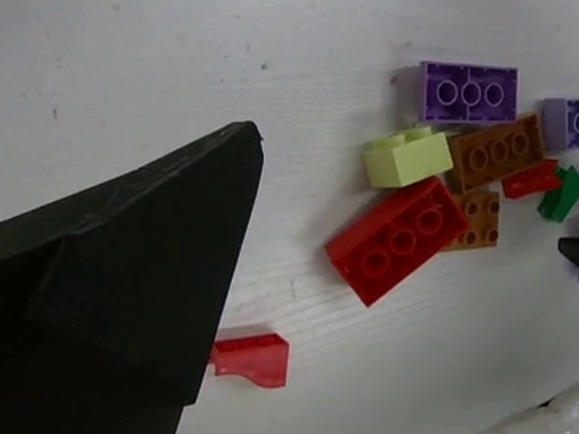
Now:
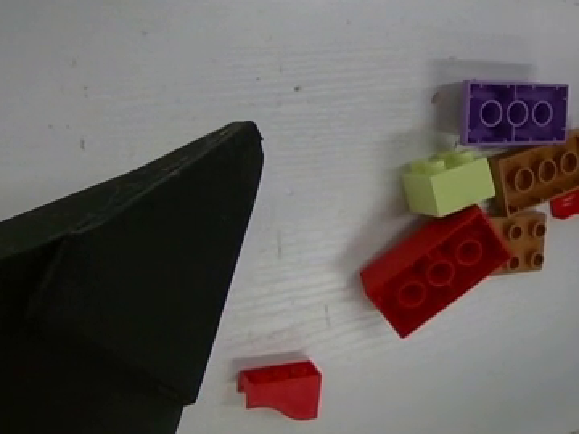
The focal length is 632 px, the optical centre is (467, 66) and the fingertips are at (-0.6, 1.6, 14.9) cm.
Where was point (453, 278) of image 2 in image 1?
[414, 247]
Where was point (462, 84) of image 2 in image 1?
[419, 66]
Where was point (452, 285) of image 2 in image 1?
[414, 254]
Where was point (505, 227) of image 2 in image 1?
[462, 203]
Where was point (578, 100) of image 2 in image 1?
[527, 85]
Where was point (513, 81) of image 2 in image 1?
[467, 63]
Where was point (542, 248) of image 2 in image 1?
[497, 224]
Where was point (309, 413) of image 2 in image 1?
[277, 382]
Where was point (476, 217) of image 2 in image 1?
[436, 187]
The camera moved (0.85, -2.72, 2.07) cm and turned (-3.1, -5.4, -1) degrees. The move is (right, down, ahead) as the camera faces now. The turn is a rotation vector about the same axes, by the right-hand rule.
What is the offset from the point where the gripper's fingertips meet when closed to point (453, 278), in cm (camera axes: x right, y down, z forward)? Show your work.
In image 1: (414, 247)
Lens distortion: small
Without the rotation = (414, 247) rotated by (3.1, 5.4, 1) degrees = (471, 210)
Parallax in y = 210 - 278 = -68 px
Pixels from centre = 210 - 66 = 144 px
Depth = (focal length · move down - pixels from centre · move ahead) / parallax = (632 · (-2.72) - 144 · 2.07) / (-68) = (-1719.04 - 298.08) / (-68) = -2017.12 / (-68) = 29.7 cm
Right of the camera = (x - centre x) · depth / focal length = (453 - 467) · 29.7 / 632 = -0.7 cm
Down from the camera = (y - centre y) · depth / focal length = (278 - 66) · 29.7 / 632 = 10.0 cm
Offset = (right, down, depth) - fingertips = (-0.7, 10.0, 29.7) - (-0.6, 1.6, 14.9) = (-0.1, 8.4, 14.8) cm
Between the fingers? no
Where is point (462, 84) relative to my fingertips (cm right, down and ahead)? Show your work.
In image 1: (419, 66)
Lens distortion: small
Without the rotation = (419, 66) rotated by (3.1, 5.4, 1) degrees = (479, 31)
Parallax in y = 31 - 84 = -53 px
Pixels from centre = 31 - 66 = -35 px
Depth = (focal length · move down - pixels from centre · move ahead) / parallax = (632 · (-2.72) - (-35) · 2.07) / (-53) = (-1719.04 - (-72.45)) / (-53) = -1646.59 / (-53) = 31.1 cm
Right of the camera = (x - centre x) · depth / focal length = (462 - 467) · 31.1 / 632 = -0.2 cm
Down from the camera = (y - centre y) · depth / focal length = (84 - 66) · 31.1 / 632 = 0.9 cm
Offset = (right, down, depth) - fingertips = (-0.2, 0.9, 31.1) - (-0.6, 1.6, 14.9) = (0.4, -0.7, 16.2) cm
Between the fingers? no
